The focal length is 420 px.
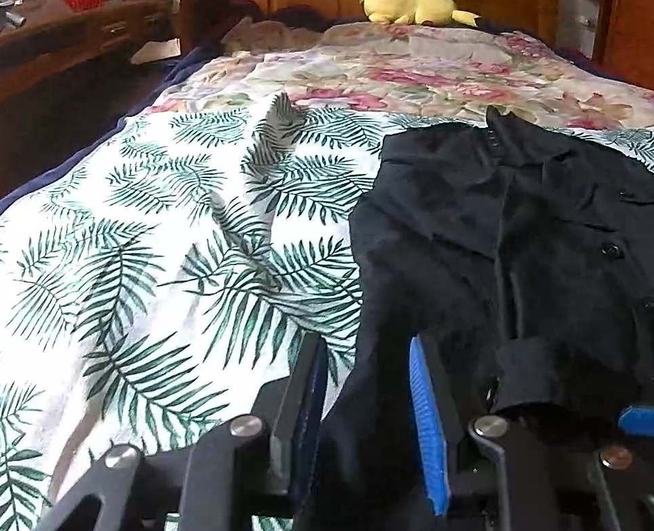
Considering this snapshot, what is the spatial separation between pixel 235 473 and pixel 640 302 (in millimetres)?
339

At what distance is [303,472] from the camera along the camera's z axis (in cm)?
7.8

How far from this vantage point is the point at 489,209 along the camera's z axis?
0.403 m

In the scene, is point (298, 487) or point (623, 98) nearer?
point (298, 487)

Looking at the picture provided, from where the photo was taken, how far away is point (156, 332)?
266mm

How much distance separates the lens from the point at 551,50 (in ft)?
4.515

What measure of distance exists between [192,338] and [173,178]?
276mm

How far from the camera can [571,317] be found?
26.0 centimetres

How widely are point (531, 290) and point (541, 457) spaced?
9.74 inches

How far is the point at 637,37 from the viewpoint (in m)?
1.063

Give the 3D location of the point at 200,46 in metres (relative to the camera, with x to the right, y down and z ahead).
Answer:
(-0.407, -0.664, 1.124)

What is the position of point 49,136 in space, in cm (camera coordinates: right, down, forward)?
(-85.0, -36.7, 101.5)

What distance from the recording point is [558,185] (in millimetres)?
451

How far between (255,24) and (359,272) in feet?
4.684

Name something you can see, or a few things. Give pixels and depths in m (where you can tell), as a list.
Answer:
- yellow plush toy [415,1]: 1.414 m
- black buttoned coat [545,263]: 0.317 m
- palm-leaf cover [136,263]: 0.316 m
- floral quilt [429,73]

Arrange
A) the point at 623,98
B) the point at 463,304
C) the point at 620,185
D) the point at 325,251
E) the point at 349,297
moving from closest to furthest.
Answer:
the point at 463,304
the point at 349,297
the point at 325,251
the point at 620,185
the point at 623,98

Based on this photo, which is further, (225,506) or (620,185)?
(620,185)

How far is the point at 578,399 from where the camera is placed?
160mm
